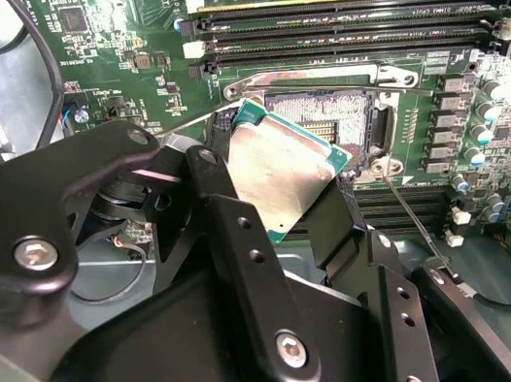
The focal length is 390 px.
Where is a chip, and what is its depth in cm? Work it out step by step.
Position in the image: (72, 17)
Edge pixels: (60, 21), (86, 18)
Size in the image = √((86 - 60)² + (21 - 18)²) = 26 px
Real size ≈ 1.3 cm
Depth = focal length × real size / size in the image = 390 × 1.3 / 26 = 19.5 cm
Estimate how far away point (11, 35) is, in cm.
20.3
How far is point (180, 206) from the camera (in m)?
0.114
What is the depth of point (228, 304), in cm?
7.3
